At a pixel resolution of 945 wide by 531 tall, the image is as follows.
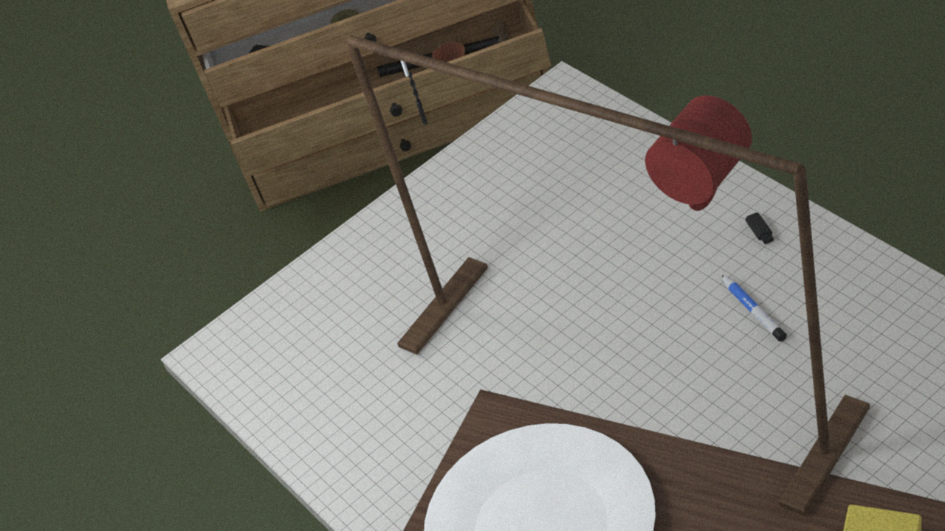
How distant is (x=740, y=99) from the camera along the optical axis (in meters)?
3.474

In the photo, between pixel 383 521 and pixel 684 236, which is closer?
pixel 383 521

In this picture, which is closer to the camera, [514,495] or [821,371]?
[821,371]

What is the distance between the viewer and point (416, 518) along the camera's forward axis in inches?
68.84

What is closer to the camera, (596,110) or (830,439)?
(596,110)

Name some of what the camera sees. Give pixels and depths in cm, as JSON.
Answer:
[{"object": "plug", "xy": [760, 228], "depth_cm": 192.2}, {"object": "marker", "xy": [754, 309], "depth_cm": 183.5}]

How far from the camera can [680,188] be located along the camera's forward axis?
148.5 centimetres

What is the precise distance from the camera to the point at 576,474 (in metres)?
1.736

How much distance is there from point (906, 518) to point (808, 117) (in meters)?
1.934

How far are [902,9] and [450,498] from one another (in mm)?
2259

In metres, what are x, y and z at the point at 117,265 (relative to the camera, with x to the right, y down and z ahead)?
(-0.822, 0.001, 3.553)

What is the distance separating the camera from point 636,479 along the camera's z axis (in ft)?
5.573

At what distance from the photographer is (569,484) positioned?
5.675 ft

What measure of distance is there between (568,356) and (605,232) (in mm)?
208

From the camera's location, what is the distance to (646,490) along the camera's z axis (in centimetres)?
168.5

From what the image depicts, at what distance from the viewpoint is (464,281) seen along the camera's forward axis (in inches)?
77.50

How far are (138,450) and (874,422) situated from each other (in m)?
1.851

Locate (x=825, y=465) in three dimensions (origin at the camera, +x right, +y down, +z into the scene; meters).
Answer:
(0.382, 0.217, 1.663)
